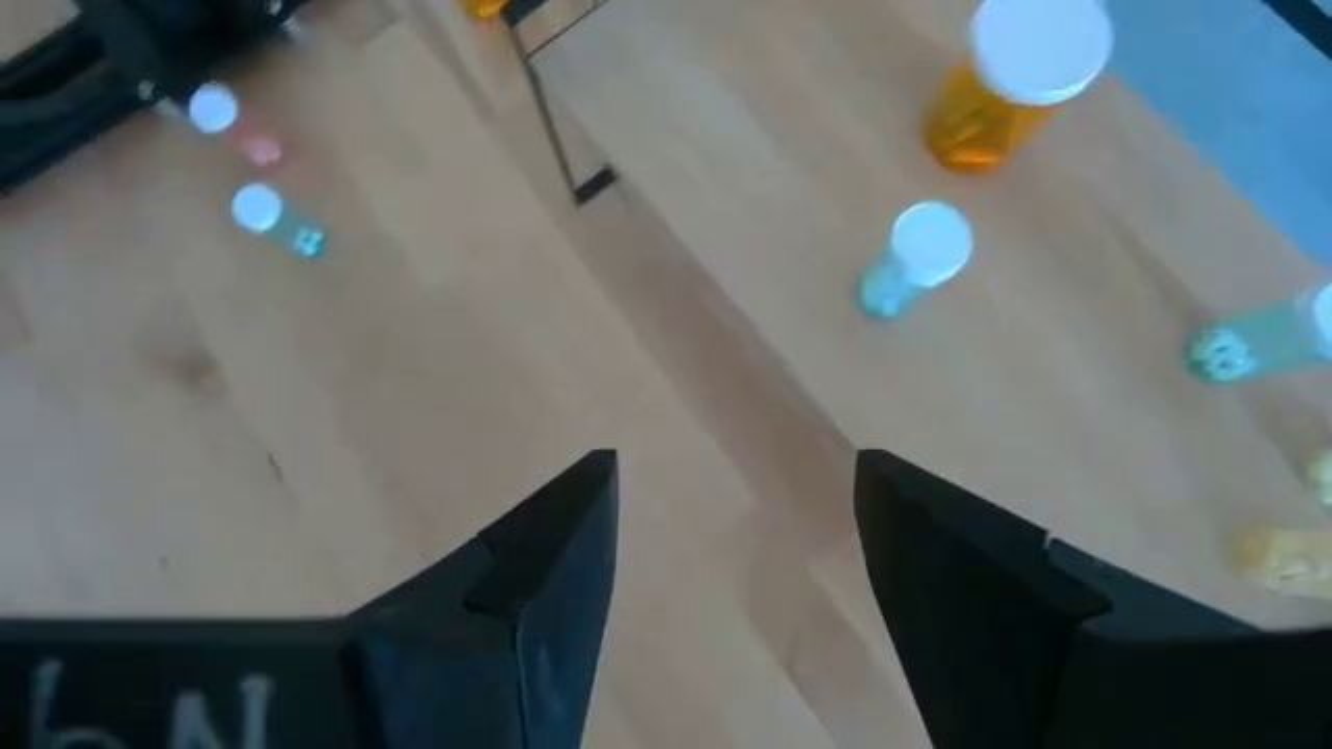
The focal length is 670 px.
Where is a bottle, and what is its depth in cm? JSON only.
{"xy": [927, 252], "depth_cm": 21.7}
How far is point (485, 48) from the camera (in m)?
0.480
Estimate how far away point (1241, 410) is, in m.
0.258
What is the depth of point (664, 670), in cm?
39.4
